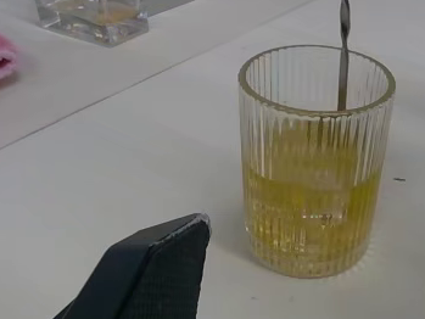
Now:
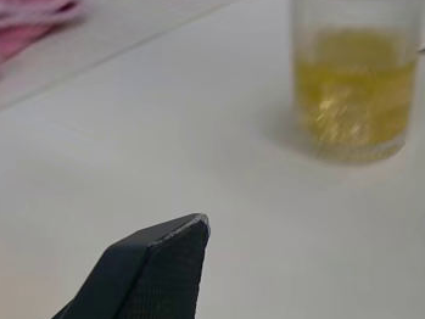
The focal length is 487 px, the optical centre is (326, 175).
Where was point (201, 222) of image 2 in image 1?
on the gripper
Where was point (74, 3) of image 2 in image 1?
[7, 60]
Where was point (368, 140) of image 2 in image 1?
[326, 253]
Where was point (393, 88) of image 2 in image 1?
[355, 200]
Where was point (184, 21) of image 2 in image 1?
[132, 81]
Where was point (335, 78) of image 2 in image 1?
[290, 190]
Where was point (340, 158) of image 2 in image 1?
[294, 270]
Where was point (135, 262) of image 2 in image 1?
on the gripper
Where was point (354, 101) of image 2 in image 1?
[311, 214]
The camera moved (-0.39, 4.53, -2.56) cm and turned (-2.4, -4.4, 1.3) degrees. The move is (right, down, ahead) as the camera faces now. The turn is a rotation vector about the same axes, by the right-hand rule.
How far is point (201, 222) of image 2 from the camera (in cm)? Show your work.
In image 1: it moves with the camera, so can't triangulate
Depth by eye ≈ 9.7 cm
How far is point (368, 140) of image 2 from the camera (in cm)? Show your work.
In image 1: (326, 253)
Lens distortion: small
Corrected for the turn = (326, 253) rotated by (2.4, 4.4, -1.3) degrees = (365, 232)
Parallax in y = 232 - 140 = 92 px
Pixels from centre = 232 - 175 = 57 px
Depth = (focal length * move down - pixels from centre * move ahead) / parallax = (487 * 4.53 - 57 * (-2.56)) / 92 = (2206.11 - (-145.92)) / 92 = 2352.03 / 92 = 25.6 cm
